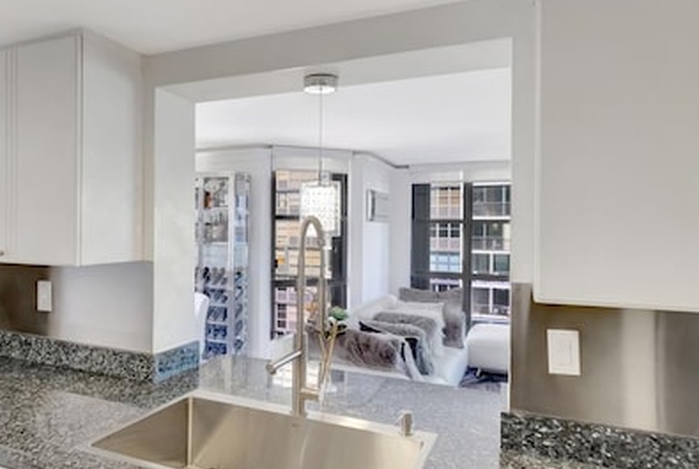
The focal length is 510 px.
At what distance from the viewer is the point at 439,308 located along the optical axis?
5.83 metres

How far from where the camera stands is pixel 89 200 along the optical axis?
1.66 m

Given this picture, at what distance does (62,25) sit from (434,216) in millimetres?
5595

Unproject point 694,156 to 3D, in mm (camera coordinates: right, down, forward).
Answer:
(687, -155, 1121)

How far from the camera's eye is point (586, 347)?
4.61ft

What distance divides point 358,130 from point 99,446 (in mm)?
3437

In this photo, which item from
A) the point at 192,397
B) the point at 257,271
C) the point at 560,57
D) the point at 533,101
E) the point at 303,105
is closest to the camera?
the point at 560,57

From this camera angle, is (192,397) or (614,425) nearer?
(614,425)

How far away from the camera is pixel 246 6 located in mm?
1547

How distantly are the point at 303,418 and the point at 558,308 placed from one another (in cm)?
80

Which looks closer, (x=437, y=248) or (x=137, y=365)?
(x=137, y=365)

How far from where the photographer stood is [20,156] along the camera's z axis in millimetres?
1698

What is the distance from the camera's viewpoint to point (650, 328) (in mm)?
1365

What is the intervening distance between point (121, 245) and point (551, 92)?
1484mm

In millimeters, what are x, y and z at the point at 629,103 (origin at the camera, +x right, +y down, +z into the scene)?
(579, -274, 1157)

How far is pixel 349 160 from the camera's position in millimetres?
5442

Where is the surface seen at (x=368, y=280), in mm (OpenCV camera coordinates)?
(194, 543, 5994)

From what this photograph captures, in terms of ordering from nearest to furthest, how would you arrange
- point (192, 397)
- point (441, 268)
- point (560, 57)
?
point (560, 57)
point (192, 397)
point (441, 268)

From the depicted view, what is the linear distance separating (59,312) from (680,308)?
84.4 inches

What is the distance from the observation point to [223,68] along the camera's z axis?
1820 millimetres

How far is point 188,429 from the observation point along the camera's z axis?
1.69 meters

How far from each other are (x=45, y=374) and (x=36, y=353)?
0.71 feet

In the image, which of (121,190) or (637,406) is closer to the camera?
(637,406)
